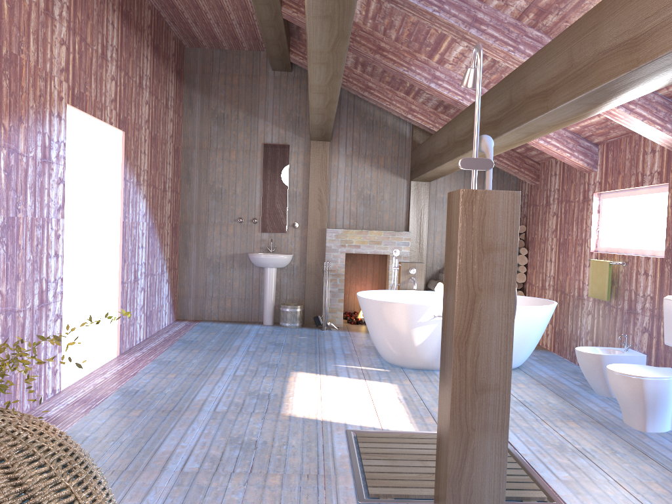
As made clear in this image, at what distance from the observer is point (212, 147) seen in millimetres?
7791

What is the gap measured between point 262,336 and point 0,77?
13.5 feet

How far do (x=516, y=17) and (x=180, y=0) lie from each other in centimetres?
367

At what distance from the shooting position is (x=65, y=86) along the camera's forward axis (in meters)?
4.27

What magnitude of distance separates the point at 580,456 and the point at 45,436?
3.00 meters

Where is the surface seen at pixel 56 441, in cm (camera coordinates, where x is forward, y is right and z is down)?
(158, -76, 51)

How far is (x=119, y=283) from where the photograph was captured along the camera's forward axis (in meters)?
5.61

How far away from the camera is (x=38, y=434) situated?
158 cm

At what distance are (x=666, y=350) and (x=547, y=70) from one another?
252 centimetres

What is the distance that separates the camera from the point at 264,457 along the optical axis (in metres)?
3.26

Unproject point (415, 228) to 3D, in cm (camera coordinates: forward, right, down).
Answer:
(784, 107, -31)

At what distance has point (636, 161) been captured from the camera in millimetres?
4987

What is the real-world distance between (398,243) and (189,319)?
2992 millimetres

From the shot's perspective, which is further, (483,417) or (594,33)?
(594,33)

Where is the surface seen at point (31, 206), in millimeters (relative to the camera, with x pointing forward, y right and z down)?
(3844, -2009, -301)

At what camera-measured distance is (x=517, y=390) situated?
16.0 ft

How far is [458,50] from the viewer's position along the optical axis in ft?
16.8

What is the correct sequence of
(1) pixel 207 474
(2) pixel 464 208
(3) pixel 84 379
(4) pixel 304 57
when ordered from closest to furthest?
(2) pixel 464 208, (1) pixel 207 474, (3) pixel 84 379, (4) pixel 304 57

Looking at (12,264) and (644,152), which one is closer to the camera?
(12,264)

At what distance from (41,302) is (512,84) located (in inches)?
139

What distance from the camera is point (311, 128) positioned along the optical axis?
6803mm

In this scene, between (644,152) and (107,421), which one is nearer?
(107,421)

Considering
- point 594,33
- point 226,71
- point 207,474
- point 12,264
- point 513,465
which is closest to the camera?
point 594,33
